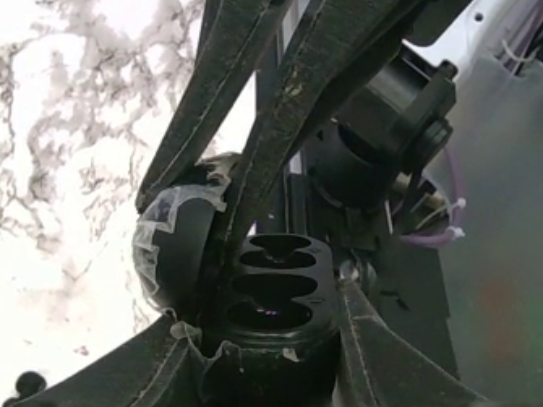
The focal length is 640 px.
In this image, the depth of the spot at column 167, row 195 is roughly 11 centimetres.
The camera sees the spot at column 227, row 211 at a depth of 12 centimetres.
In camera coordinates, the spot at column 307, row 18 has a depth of 11 centimetres.
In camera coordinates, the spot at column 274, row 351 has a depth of 10 centimetres.
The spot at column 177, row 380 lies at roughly 9 centimetres from the camera.
